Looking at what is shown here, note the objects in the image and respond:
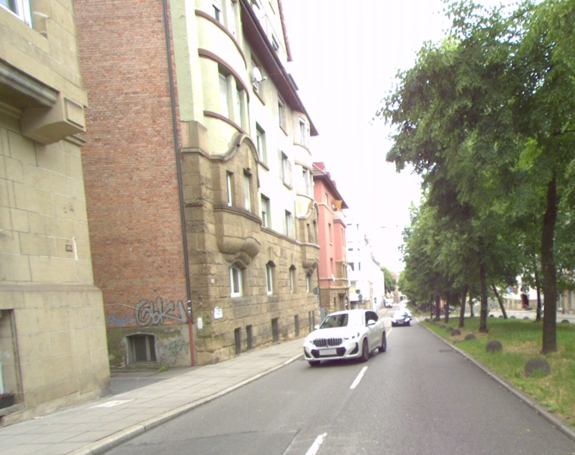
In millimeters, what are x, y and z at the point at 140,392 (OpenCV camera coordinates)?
(-3487, 4061, 10572)

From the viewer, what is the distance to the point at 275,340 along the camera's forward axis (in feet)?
68.9

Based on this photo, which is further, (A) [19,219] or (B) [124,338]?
(B) [124,338]

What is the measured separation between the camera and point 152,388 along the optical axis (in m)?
11.0

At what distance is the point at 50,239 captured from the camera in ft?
30.1

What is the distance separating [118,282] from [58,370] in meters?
6.94

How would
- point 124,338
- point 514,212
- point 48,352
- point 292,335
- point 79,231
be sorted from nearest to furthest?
point 514,212
point 48,352
point 79,231
point 124,338
point 292,335

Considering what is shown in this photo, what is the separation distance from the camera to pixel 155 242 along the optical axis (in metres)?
15.4

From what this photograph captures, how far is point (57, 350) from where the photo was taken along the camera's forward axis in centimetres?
862

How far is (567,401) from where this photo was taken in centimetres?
481

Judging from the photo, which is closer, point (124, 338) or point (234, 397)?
point (234, 397)

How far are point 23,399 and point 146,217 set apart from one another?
8.33 metres

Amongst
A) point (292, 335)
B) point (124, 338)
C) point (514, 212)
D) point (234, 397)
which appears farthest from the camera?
point (292, 335)

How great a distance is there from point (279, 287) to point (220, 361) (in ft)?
24.9

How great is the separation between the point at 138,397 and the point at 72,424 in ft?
7.57

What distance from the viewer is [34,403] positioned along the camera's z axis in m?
7.92

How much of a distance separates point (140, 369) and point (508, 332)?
47.0 feet

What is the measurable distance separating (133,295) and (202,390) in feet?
19.8

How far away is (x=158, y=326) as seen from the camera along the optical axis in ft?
48.6

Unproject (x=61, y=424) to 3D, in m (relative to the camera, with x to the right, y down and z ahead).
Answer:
(-3.85, 3.49, 7.84)

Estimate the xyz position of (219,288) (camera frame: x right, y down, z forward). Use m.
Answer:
(-2.24, 2.20, 15.15)

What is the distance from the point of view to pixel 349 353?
1109cm

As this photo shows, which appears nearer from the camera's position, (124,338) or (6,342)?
(6,342)
